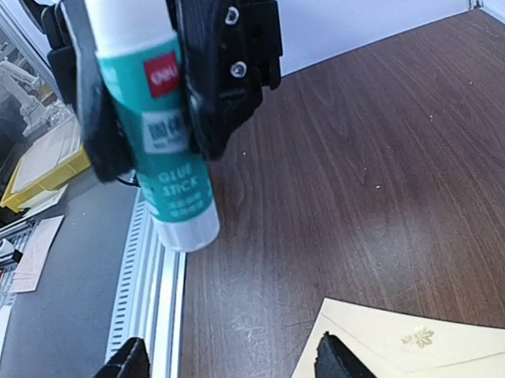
(1) Would a gripper nudging the envelope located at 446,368 straight to the image's vertical midline push it right or left?
Solution: Left.
(2) Counting pixel rows from the top of the image, which of the white cap located at 127,13 or the envelope has the higher row index?
Solution: The envelope.
(3) Interpolating halfway from the envelope toward the white cap located at 127,13, is the new point to the left or right of where you started?
Solution: Left.
(4) If the envelope were picked up and set down right beside the white cap located at 127,13, would it have moved mostly toward the camera or away from the camera?
Solution: Toward the camera.
